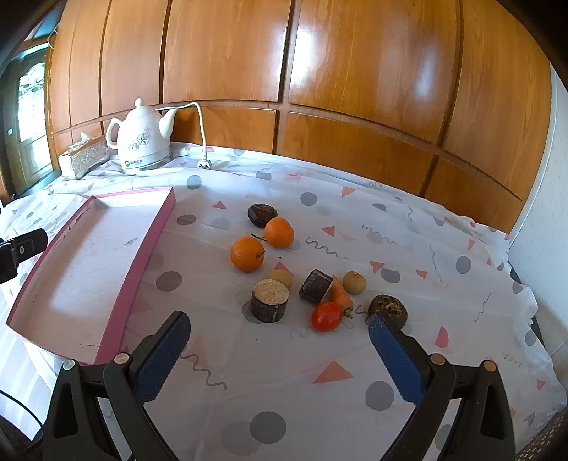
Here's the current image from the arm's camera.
Q: Nudging the white kettle so it sits nearer the image's vertical centre line means moving it which way, right or left?
A: right
Q: A person facing toward the camera: which side of the orange at <247, 251> is the white kettle on for them, right or left?
A: right
Q: Which is nearer to bumping into the top border of the picture: the white kettle or the cut dark stub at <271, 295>?
A: the white kettle
Q: Dragging both straight at the camera, does the white kettle reach it after the orange at <247, 251>?
A: yes
